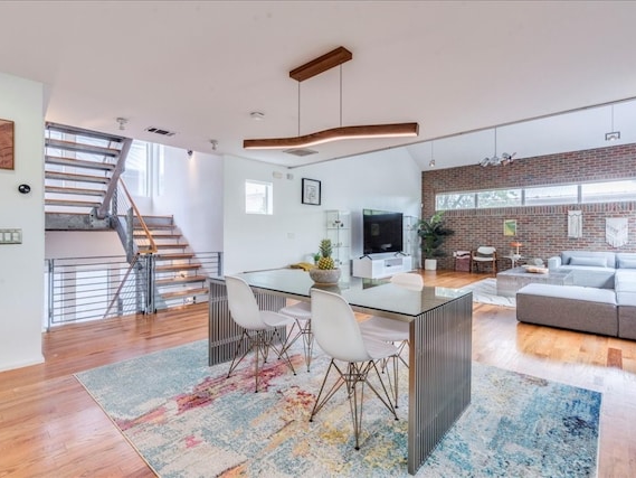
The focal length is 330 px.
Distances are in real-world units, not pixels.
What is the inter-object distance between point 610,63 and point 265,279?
3.10 metres

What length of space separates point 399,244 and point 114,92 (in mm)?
7136

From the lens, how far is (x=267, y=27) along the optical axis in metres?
2.08

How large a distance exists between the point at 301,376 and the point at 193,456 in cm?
107

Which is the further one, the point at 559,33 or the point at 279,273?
the point at 279,273

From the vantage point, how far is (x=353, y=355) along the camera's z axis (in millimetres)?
1770

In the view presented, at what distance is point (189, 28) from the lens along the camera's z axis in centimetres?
210

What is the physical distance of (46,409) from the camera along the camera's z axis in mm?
2168

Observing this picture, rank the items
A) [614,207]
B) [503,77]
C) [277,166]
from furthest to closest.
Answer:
[614,207], [277,166], [503,77]

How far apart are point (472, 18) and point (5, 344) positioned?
4.19 metres

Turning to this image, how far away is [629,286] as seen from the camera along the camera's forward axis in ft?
14.8

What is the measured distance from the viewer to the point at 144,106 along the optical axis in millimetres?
3380

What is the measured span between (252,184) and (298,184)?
1.04 m

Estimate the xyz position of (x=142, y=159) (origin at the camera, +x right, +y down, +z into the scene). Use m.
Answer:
(-3.96, -1.79, 7.56)

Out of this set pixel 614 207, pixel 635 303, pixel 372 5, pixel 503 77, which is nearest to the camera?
pixel 372 5

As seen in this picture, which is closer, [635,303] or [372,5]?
[372,5]

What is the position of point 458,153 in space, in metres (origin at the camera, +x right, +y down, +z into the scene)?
(3.76, -2.27, 8.94)

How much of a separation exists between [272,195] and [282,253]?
1095 millimetres

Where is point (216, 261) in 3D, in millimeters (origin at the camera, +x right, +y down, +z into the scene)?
(-1717, 379, 5651)

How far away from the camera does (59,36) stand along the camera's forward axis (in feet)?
7.22

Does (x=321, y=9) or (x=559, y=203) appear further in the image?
(x=559, y=203)

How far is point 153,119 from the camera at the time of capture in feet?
12.3

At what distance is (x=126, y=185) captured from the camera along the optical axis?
24.3 ft
